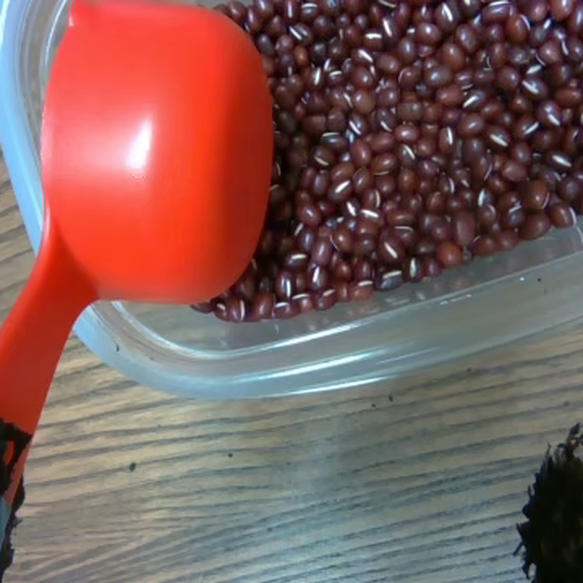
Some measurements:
On which side, left or right, of the fingers is the orange scoop?

Left.

on the wrist cam picture how far up or down is the orange scoop from where the fingers aim
No need to be exact.

6 cm up.

How far ahead of your fingertips is the orange scoop, counting only the way the gripper faces? No need to be exact.

3 cm.

